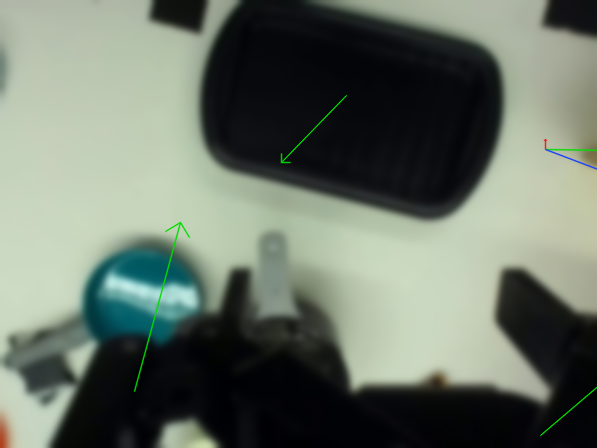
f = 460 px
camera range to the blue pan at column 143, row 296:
446 mm.
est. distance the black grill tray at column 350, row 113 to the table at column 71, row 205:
281 mm.
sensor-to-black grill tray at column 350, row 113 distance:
415 mm.
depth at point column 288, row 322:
363 mm.
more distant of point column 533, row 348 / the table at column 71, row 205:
The table at column 71, row 205.
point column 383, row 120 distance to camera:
415 mm.
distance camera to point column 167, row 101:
423 mm.
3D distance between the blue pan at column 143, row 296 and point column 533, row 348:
382 mm.
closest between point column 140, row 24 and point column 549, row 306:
Point column 549, row 306.
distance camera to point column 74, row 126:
428 mm.
